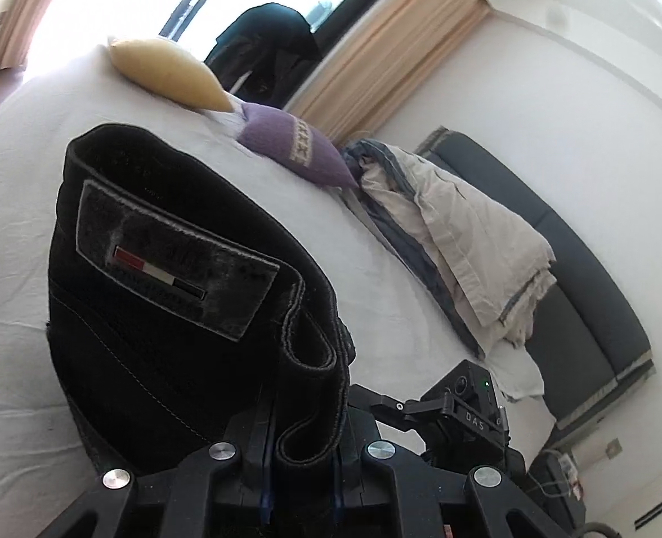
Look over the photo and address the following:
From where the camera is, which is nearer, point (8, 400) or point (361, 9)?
point (8, 400)

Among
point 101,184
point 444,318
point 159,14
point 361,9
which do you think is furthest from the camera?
point 361,9

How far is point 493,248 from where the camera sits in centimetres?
124.1

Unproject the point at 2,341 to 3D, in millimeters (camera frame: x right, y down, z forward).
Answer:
(-283, 57, 195)

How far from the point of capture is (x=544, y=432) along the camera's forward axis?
1.272 meters

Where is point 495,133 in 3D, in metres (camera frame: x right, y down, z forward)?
(1.316, -1.080, 2.405)

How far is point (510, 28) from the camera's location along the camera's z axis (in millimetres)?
2341

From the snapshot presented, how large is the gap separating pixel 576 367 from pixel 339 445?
6.939ft

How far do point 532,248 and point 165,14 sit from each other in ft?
9.638

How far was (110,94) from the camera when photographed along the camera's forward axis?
25.24 inches

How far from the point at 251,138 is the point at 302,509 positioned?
109.3cm

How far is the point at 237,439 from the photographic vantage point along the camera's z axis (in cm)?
8.1

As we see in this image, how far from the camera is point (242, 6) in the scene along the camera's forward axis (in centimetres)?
228.4

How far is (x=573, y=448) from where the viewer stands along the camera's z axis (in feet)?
4.676

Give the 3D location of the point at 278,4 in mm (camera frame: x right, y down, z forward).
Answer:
(-290, -1753, 1793)

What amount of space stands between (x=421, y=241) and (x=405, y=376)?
0.719m

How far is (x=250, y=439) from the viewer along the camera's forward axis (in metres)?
0.081

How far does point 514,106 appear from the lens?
229.3 centimetres

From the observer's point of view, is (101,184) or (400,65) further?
(400,65)

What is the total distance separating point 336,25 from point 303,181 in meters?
2.451

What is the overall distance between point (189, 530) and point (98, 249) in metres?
0.108

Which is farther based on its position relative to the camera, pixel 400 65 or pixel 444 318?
pixel 400 65

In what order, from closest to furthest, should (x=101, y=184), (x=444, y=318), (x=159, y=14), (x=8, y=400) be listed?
1. (x=101, y=184)
2. (x=8, y=400)
3. (x=444, y=318)
4. (x=159, y=14)
